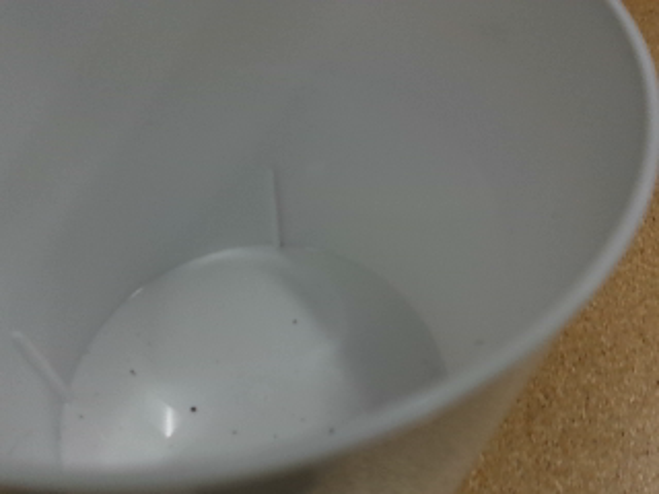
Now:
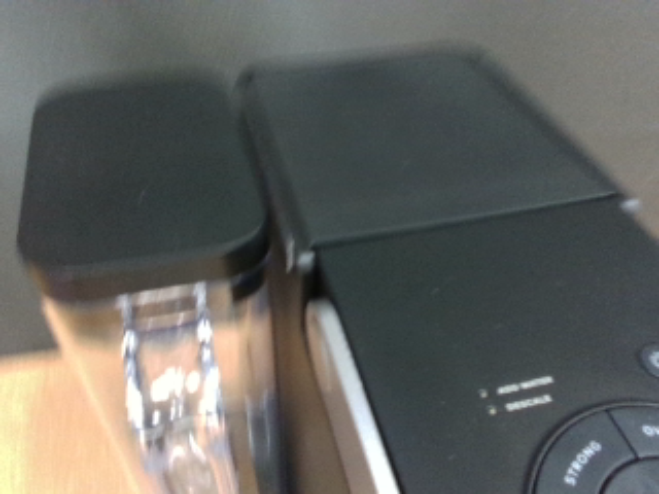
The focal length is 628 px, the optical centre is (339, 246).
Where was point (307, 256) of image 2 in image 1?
out of view
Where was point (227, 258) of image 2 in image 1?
out of view
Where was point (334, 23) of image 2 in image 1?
out of view
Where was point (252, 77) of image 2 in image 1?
out of view
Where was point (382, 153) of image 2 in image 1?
out of view
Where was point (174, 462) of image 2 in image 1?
out of view
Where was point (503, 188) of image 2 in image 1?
out of view
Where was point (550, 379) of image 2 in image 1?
out of view
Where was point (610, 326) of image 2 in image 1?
out of view
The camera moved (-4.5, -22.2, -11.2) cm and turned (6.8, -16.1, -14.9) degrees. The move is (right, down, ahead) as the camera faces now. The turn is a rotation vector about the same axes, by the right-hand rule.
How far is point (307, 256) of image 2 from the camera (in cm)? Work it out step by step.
Same point in image 1: out of view, so can't triangulate
Depth by eye ~ 19.3 cm
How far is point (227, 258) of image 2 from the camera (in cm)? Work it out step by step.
Same point in image 1: out of view, so can't triangulate
Depth by eye ~ 19.6 cm
